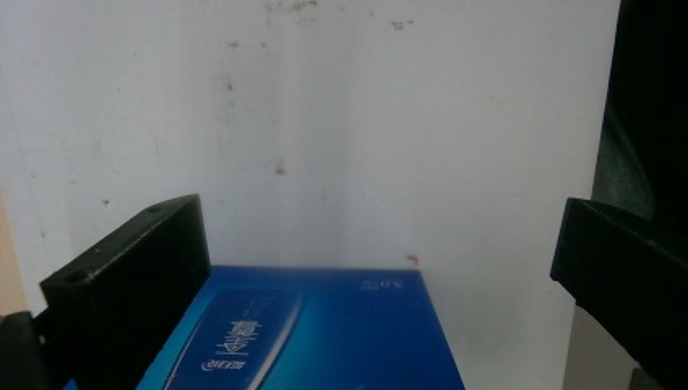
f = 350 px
I wonder if the spot at pixel x=500, y=26 is further away from the camera than the carton at x=317, y=333. (yes/no)
Yes
